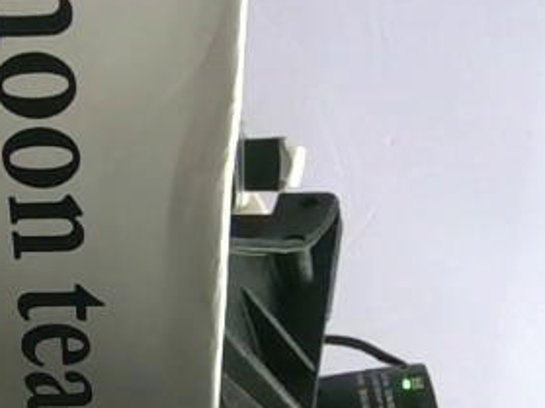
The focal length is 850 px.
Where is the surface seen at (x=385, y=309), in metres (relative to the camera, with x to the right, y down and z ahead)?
(0.096, 0.096, 0.788)

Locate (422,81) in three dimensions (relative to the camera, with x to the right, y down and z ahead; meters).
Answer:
(0.116, -0.098, 0.743)

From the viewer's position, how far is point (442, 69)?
0.742m

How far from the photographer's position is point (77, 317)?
95 mm

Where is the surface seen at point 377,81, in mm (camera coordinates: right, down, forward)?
(81, -99, 740)

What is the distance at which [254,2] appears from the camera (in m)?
0.716

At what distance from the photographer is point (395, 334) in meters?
0.795

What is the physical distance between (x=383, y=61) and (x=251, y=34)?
110 mm

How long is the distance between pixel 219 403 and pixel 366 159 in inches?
25.44

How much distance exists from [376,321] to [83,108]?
0.722 metres

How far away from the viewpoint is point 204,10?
0.284ft

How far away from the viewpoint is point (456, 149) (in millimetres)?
759

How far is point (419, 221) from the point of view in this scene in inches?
30.36

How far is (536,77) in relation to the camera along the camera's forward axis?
75.0 cm

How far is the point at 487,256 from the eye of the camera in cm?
78.3

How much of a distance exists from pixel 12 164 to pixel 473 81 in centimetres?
69.1

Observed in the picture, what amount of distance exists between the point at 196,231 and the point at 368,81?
658 millimetres
